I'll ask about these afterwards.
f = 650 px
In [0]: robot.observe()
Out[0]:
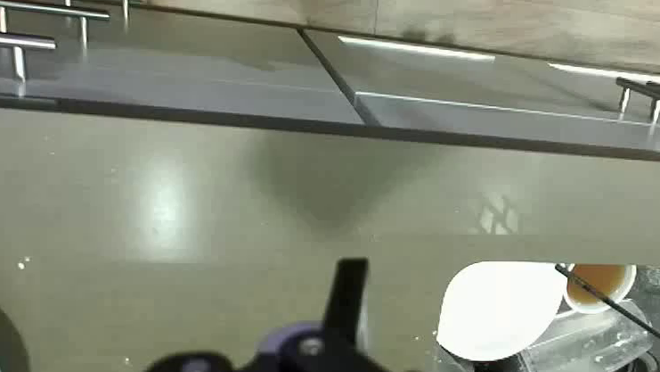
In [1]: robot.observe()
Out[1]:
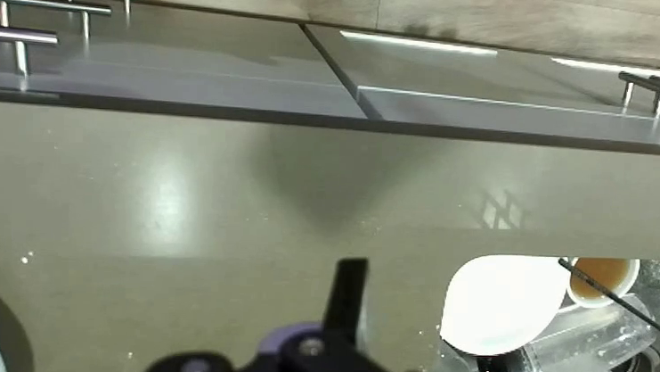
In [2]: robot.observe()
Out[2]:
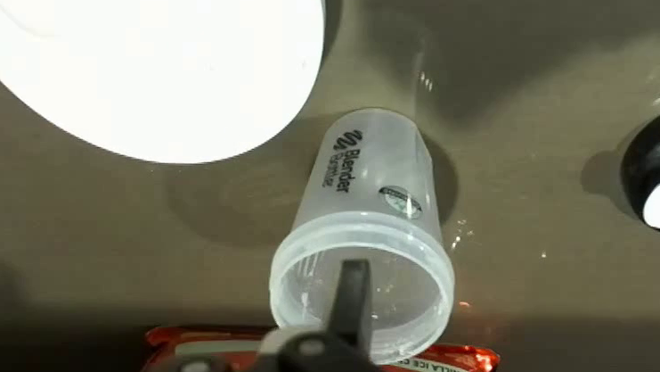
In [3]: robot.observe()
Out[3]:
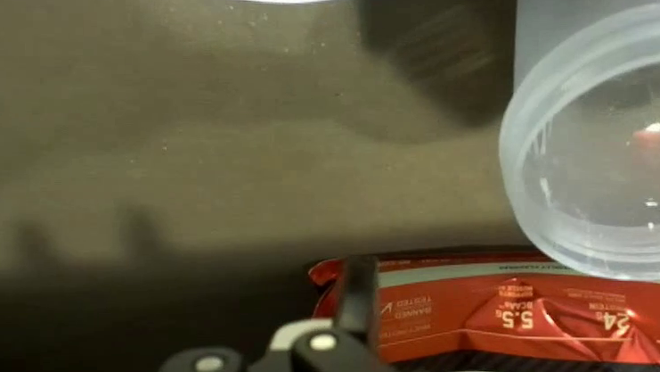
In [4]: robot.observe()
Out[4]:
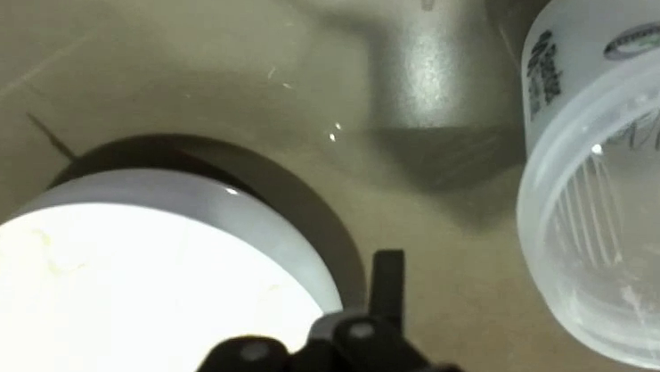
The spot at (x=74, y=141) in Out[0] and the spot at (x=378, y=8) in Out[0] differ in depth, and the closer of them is the spot at (x=74, y=141) in Out[0].
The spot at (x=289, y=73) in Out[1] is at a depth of 60.9 centimetres.
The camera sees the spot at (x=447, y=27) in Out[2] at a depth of 36.5 centimetres.
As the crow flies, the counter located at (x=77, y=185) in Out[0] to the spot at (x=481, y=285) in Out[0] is 37.1 centimetres.
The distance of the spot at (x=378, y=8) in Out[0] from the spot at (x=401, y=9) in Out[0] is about 3.9 centimetres.
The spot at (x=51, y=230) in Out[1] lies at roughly 46.1 centimetres from the camera.
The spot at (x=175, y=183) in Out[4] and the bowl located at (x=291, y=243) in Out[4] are 5.3 centimetres apart.
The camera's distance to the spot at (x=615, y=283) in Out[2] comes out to 46.7 centimetres.
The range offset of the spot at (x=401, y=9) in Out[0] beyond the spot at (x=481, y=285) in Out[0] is 51.3 centimetres.
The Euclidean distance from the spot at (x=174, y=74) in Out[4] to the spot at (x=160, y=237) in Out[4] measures 7.6 centimetres.
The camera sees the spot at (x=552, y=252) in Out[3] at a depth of 21.6 centimetres.
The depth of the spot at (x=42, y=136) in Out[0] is 44.1 centimetres.
